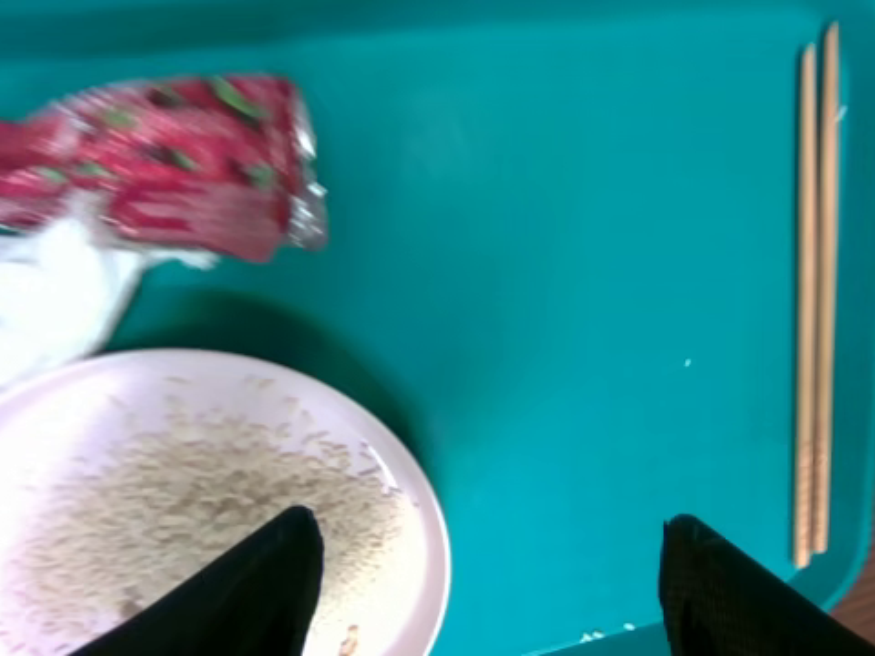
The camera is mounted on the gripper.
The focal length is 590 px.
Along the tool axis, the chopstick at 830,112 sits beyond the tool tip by 0.181 metres.
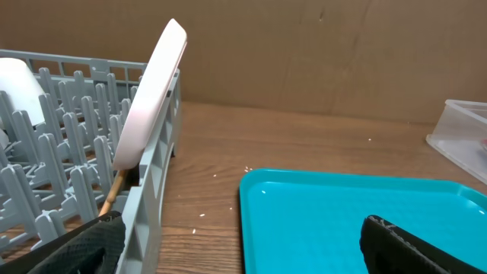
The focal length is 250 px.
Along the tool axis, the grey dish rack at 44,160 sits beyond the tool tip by 0.156 metres.
